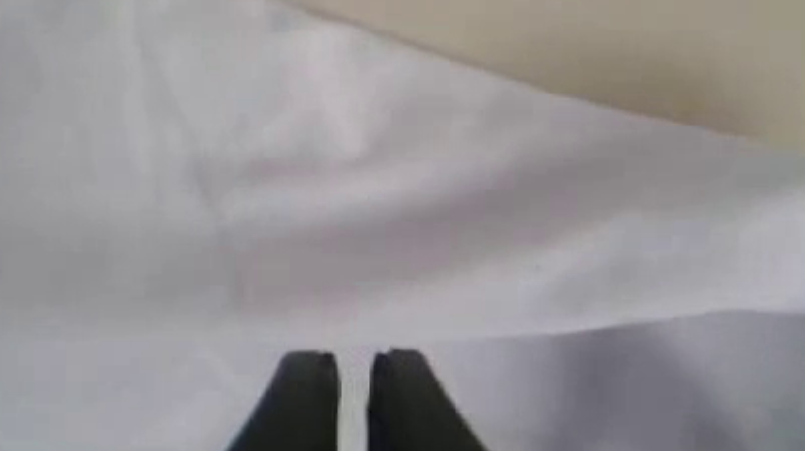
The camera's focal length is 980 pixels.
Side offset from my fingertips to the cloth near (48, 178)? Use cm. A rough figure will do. Left by 7 cm.
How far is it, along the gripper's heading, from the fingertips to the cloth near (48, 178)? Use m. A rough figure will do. Roughly 0.12 m.
